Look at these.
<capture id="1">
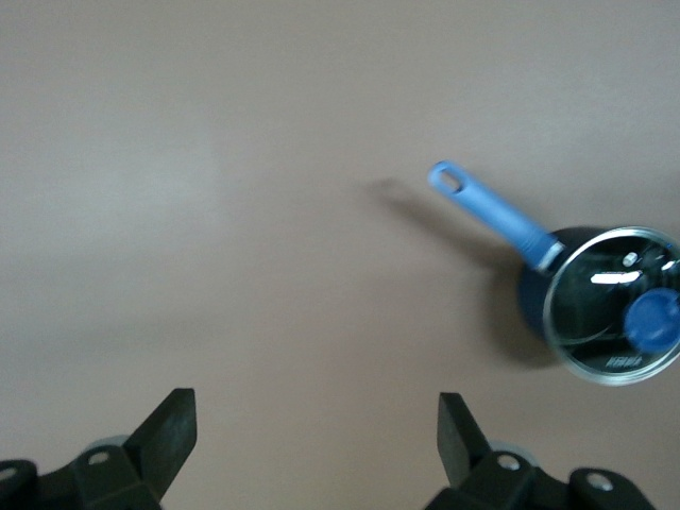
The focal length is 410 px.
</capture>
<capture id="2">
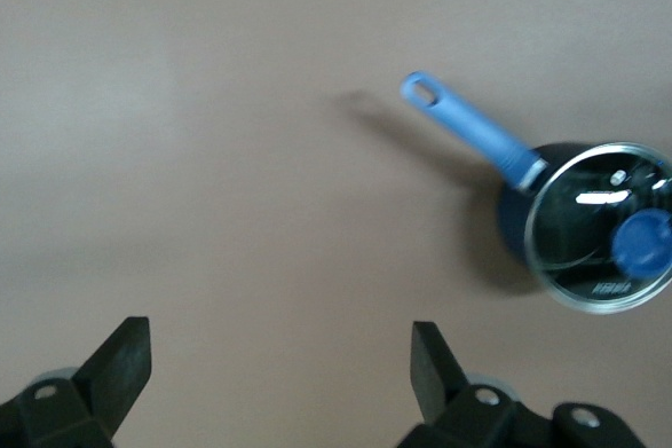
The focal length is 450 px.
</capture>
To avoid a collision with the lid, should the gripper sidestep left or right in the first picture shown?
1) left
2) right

1) left

